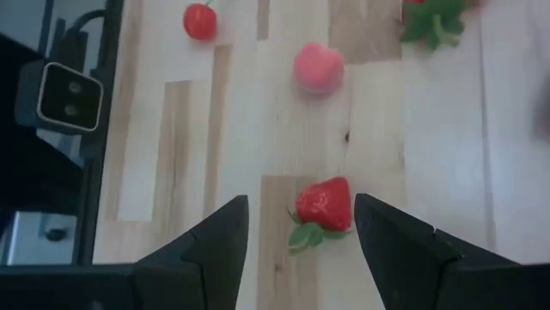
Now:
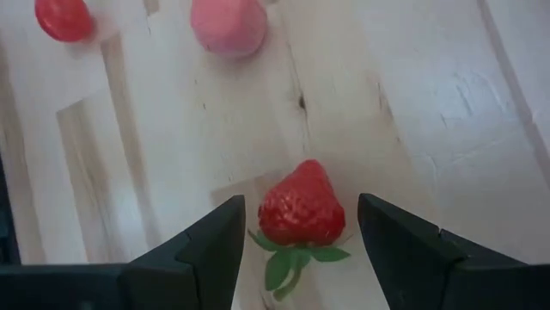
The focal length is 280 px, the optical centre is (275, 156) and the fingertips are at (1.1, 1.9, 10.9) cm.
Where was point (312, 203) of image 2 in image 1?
[336, 204]
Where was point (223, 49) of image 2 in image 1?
[308, 87]
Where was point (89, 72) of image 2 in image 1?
[200, 64]
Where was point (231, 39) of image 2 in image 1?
[316, 83]
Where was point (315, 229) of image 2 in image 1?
[334, 219]
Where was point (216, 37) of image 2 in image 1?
[307, 79]
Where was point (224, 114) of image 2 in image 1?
[290, 127]
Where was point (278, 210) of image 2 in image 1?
[314, 200]
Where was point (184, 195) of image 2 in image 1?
[243, 172]
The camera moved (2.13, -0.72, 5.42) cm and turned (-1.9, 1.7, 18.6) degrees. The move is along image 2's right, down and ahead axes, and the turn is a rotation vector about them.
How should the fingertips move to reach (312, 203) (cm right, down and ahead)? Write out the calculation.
Same point in image 1: (336, 204)
Lens distortion: small
Corrected for the turn = (336, 204) rotated by (1.9, -1.7, -18.6) degrees = (338, 174)
Parallax in y = 174 - 203 = -29 px
Pixels from centre = 174 - 156 = 18 px
Depth = (focal length × move down - pixels from centre × move ahead) / parallax = (280 × (-0.72) - 18 × 5.42) / (-29) = (-201.6 - 97.56) / (-29) = -299.16 / (-29) = 10.3 cm
Right of the camera = (x - centre x) × depth / focal length = (312 - 275) × 10.3 / 280 = 1.4 cm
Down from the camera = (y - centre y) × depth / focal length = (203 - 156) × 10.3 / 280 = 1.7 cm
Offset = (right, down, depth) - fingertips = (1.4, 1.7, 10.3) - (1.1, 1.9, 10.9) = (0.3, -0.2, -0.6) cm
Would closing now pinch that exact spot? yes
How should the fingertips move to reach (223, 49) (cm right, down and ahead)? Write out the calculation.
Same point in image 1: (308, 87)
Lens distortion: small
Corrected for the turn = (308, 87) rotated by (1.9, -1.7, -18.6) degrees = (275, 72)
Parallax in x = 275 - 223 = 52 px
Pixels from centre = 275 - 275 = 0 px
Depth = (focal length × move right - pixels from centre × move ahead) / parallax = (280 × 2.13 - 0 × 5.42) / 52 = (596.4 - 0) / 52 = 596.4 / 52 = 11.5 cm
Right of the camera = (x - centre x) × depth / focal length = (223 - 275) × 11.5 / 280 = -2.1 cm
Down from the camera = (y - centre y) × depth / focal length = (49 - 156) × 11.5 / 280 = -4.4 cm
Offset = (right, down, depth) - fingertips = (-2.1, -4.4, 11.5) - (1.1, 1.9, 10.9) = (-3.2, -6.3, 0.6) cm
Would closing now pinch that exact spot? no
